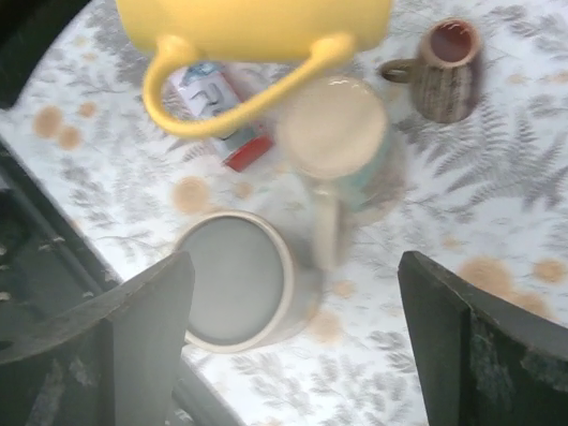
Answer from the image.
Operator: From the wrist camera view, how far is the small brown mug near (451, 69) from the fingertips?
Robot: 26.2 cm
